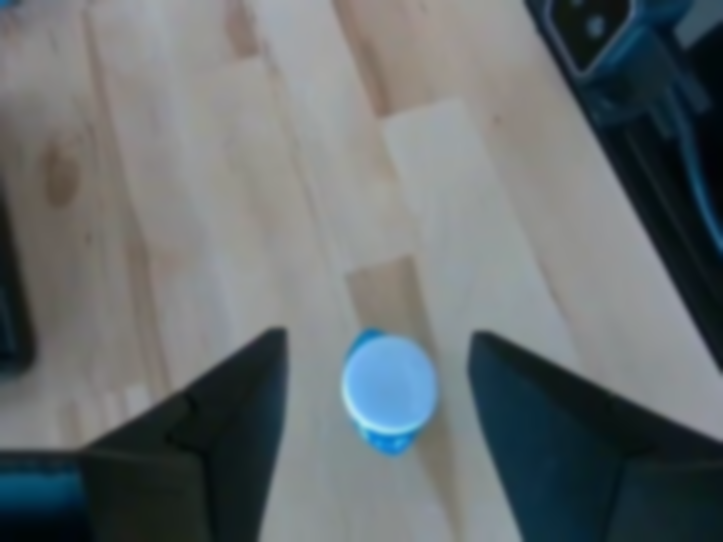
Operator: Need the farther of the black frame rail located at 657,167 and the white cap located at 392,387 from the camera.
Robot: The farther one is the black frame rail.
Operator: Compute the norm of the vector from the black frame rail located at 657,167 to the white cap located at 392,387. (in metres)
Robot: Looks like 0.187 m.
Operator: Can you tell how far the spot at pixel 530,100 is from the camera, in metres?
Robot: Roughly 0.242 m from the viewpoint.
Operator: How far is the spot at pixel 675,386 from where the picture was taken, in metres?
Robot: It's roughly 0.203 m from the lens.
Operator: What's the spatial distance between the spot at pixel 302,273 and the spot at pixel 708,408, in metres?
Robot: 0.174 m or so.
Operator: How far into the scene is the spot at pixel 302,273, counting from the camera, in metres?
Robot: Around 0.216 m.
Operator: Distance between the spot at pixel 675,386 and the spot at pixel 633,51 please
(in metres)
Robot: Looks like 0.139 m.
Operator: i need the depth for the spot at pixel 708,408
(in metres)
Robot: Maybe 0.201 m.
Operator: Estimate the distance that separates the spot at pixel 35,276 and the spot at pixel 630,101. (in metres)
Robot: It comes to 0.287 m.
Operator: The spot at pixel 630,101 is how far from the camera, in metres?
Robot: 0.232 m.
